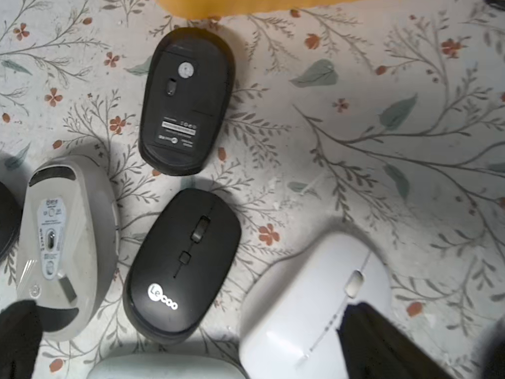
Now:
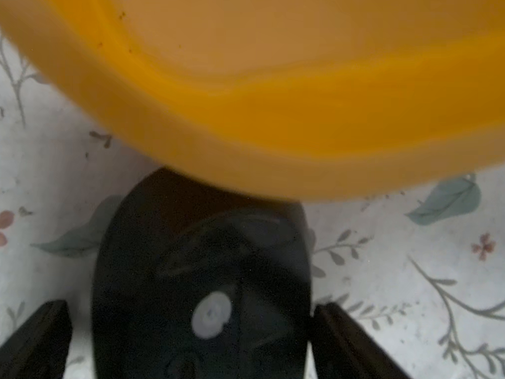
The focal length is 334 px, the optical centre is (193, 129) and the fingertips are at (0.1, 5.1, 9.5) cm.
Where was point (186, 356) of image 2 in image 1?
[174, 80]
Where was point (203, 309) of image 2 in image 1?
[183, 66]
